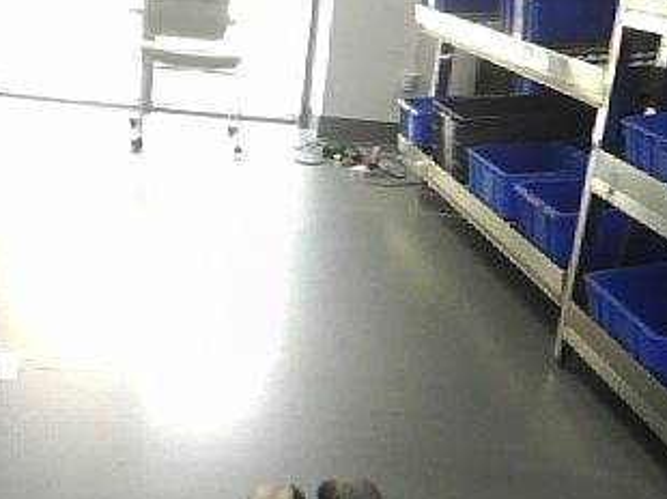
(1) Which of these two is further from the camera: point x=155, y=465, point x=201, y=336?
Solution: Point x=201, y=336.
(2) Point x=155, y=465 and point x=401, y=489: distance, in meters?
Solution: Roughly 0.49 meters.
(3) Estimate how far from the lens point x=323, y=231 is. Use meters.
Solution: Roughly 3.80 meters.
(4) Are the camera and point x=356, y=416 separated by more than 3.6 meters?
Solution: No.
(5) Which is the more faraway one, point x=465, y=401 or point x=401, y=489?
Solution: Point x=465, y=401.
